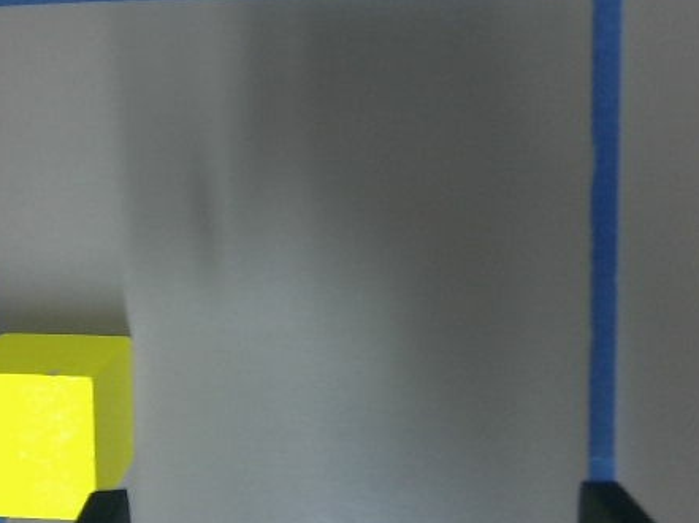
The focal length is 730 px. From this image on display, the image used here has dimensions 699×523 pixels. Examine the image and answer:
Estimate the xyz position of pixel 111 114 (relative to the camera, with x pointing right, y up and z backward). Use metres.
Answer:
(-0.088, 0.055, -0.267)

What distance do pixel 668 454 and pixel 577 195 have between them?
4.15 inches

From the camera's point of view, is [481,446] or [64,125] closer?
[64,125]

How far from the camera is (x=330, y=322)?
0.281m

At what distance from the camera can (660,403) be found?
0.288 metres

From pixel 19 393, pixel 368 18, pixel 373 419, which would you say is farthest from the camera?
pixel 373 419

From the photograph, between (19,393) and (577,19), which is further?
(577,19)

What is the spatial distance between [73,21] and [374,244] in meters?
0.139

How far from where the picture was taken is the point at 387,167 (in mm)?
272

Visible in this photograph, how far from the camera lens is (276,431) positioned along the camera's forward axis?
28.7cm

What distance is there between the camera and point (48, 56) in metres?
0.263

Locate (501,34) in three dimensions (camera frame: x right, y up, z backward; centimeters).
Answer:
(5.4, 8.2, -26.6)

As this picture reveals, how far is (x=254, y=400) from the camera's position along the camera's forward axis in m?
0.285

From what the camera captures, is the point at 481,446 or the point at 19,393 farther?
the point at 481,446

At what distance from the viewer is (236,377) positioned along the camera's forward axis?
28.4cm

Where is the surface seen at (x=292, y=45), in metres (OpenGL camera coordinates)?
(-0.021, 0.079, -0.264)

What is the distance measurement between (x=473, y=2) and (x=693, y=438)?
183 mm

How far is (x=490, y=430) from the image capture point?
0.947 feet

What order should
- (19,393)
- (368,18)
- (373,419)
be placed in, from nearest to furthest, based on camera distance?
(19,393)
(368,18)
(373,419)

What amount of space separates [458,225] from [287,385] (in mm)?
89

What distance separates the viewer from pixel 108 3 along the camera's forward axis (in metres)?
0.260

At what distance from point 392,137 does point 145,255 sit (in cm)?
10.3

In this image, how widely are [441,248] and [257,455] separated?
0.354 ft
